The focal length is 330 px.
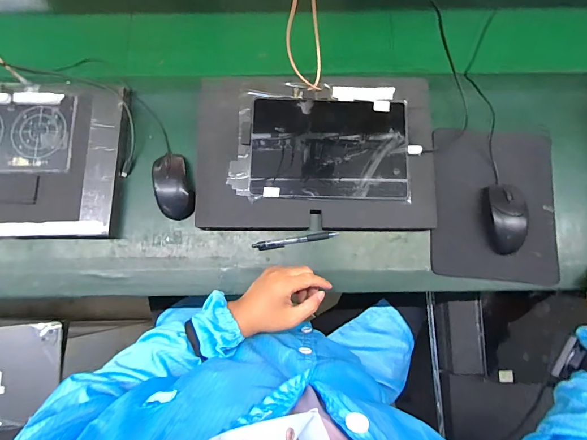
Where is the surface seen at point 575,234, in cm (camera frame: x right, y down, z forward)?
(46.7, 2.5, 54.9)

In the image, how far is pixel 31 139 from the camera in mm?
534

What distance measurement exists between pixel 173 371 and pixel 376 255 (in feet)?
1.123

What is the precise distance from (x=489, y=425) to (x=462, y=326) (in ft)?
0.553

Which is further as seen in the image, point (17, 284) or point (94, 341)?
point (94, 341)

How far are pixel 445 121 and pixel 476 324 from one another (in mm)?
379

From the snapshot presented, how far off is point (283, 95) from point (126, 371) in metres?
0.469

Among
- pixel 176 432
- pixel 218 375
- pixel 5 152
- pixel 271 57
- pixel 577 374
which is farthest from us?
pixel 271 57

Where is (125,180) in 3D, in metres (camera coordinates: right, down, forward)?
(-0.283, -0.066, 0.557)

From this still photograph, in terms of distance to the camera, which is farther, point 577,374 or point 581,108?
point 581,108

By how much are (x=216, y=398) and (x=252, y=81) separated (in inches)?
18.77

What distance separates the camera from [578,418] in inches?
16.28

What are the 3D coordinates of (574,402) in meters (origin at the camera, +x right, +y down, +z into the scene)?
(0.364, 0.237, 0.430)

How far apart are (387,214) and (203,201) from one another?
29.5 cm

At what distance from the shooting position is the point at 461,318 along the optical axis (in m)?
0.625

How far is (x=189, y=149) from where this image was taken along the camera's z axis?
562 mm

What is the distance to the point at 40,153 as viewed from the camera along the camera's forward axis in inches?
20.96

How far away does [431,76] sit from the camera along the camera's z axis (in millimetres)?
569

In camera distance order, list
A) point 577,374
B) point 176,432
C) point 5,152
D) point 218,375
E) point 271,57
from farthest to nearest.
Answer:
point 271,57, point 5,152, point 577,374, point 218,375, point 176,432

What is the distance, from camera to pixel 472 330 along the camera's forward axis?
2.034 feet

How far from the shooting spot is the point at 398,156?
531 millimetres

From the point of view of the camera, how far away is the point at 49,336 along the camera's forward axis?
22.88 inches

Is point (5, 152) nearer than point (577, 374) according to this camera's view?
No
